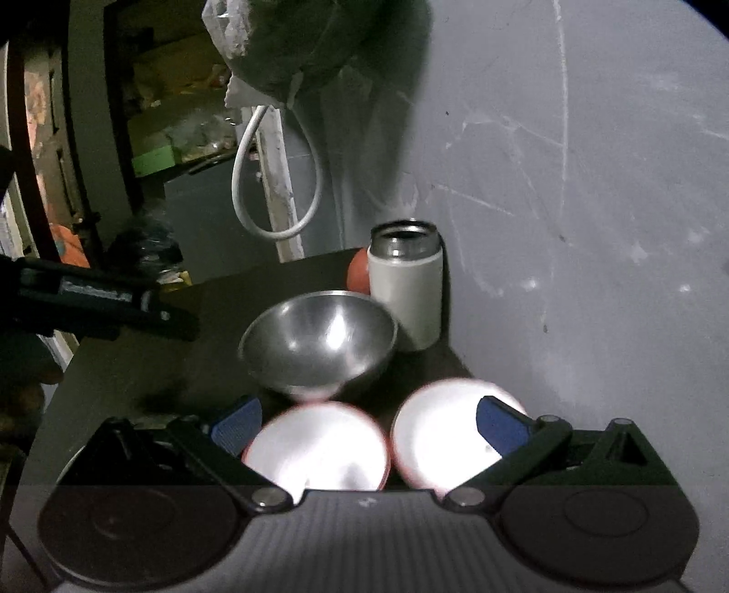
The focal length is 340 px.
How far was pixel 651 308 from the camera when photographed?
0.333ft

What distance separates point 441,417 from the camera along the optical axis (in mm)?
211

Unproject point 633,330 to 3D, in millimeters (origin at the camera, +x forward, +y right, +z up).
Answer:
(113, 115, -9)

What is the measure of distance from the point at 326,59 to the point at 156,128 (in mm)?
1852

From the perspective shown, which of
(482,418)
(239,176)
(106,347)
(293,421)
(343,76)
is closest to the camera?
(482,418)

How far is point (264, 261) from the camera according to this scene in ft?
3.784

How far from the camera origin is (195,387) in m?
0.289

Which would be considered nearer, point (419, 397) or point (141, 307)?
point (141, 307)

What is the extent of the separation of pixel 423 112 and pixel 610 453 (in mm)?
271

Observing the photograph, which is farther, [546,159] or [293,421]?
[293,421]

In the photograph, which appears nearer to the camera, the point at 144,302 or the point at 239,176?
the point at 144,302

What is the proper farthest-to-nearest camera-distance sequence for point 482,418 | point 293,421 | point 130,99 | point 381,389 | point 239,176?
point 130,99 → point 239,176 → point 381,389 → point 293,421 → point 482,418

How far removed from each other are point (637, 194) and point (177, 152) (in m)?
2.083

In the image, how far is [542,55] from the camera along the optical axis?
0.364 ft

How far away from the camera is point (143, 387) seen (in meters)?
0.292

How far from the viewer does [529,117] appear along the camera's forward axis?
0.140m

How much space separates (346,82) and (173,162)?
1.611 m

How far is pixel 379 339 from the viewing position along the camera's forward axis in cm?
26.2

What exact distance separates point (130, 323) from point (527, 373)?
238mm

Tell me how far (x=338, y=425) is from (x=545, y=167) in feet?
0.627

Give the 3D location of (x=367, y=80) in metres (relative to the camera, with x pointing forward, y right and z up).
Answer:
(0.340, -0.003, 0.280)

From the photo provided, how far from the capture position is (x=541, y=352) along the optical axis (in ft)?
0.607

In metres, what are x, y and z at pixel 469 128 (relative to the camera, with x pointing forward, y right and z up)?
(0.194, 0.067, 0.122)
